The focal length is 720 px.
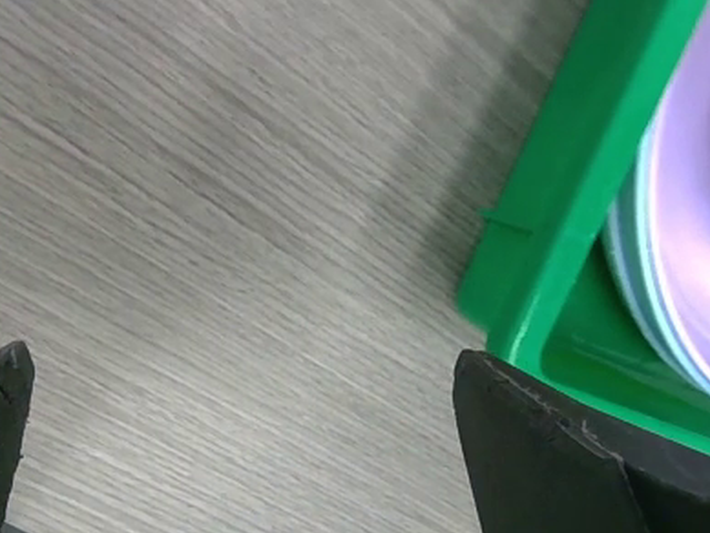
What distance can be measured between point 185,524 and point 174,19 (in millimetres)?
173

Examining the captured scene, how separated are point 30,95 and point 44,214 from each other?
1.41 inches

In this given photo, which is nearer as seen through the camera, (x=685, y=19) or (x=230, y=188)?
(x=685, y=19)

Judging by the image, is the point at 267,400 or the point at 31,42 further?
the point at 267,400

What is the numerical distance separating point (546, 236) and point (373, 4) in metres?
0.093

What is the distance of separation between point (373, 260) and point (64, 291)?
0.343 feet

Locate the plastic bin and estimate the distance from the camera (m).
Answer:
[575,185], 0.206 m

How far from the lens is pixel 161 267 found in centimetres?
22.9

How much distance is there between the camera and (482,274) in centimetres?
25.1

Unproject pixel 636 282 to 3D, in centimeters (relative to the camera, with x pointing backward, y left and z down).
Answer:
(-24.4, -9.0, 0.5)

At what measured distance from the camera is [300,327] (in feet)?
0.819

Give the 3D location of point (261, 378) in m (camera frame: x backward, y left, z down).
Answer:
(-0.249, 0.033, 0.039)

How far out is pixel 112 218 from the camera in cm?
22.0

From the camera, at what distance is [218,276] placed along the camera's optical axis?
0.236 meters

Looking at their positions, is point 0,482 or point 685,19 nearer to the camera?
point 0,482

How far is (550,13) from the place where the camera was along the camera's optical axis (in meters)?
0.256

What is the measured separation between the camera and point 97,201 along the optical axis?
0.713 ft

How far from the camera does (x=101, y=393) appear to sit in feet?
0.756
